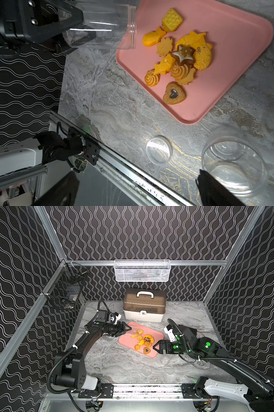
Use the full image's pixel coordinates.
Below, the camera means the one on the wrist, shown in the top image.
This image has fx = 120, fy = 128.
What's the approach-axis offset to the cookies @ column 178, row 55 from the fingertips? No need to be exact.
Around 21 cm.
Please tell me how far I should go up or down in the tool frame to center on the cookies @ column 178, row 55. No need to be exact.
Up 6 cm.
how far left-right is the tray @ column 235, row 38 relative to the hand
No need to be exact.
Right 18 cm.
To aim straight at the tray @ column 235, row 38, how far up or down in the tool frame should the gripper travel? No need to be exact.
Up 9 cm.
